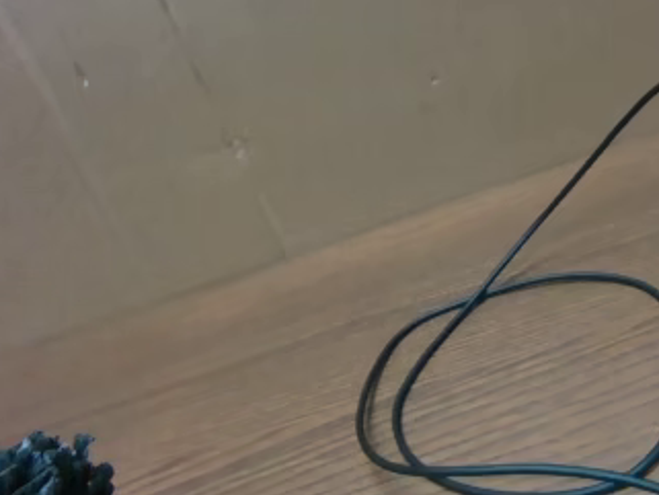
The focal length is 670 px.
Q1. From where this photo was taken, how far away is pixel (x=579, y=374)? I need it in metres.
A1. I'd say 0.355 m.

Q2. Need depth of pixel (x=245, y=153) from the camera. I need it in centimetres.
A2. Roughly 63.2 cm from the viewpoint.

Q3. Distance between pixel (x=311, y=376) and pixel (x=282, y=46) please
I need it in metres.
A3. My estimate is 0.290 m.

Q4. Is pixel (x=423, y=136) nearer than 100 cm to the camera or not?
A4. yes

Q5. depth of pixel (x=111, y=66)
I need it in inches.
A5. 24.0 in, roughly.

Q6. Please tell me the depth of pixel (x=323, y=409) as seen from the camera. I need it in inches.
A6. About 17.0 in from the camera.

